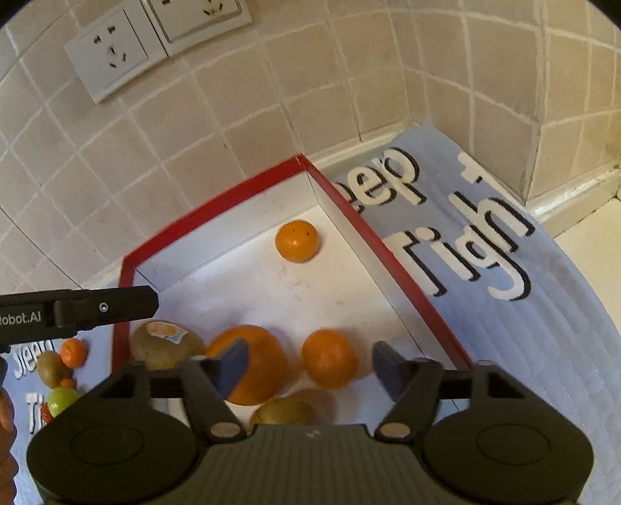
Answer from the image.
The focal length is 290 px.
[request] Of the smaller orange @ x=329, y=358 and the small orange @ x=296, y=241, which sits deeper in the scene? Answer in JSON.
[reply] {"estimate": "small orange"}
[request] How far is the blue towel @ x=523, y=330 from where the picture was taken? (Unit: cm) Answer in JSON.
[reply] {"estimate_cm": 16.6}
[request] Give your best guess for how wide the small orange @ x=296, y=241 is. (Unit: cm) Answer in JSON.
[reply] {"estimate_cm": 3.9}
